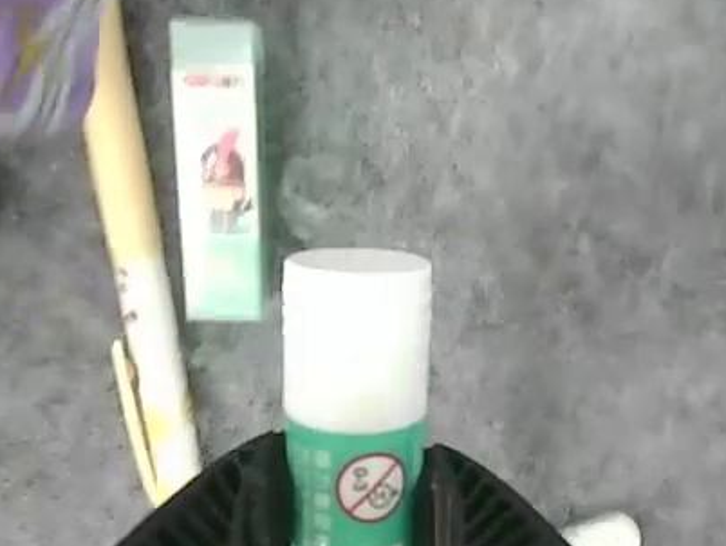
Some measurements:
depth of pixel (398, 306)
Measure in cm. 11.4
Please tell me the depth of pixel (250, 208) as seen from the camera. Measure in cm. 17.0
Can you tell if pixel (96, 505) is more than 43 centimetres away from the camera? no
